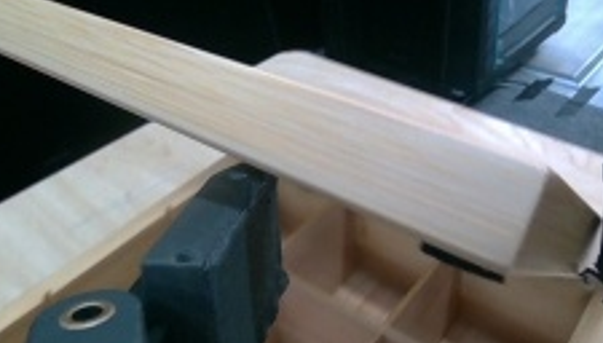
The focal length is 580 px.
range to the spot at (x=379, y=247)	32.3cm
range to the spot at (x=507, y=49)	166.3cm
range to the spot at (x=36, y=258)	41.6cm
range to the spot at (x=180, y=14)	131.5cm
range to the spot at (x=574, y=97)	160.0cm
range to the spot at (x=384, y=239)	31.7cm
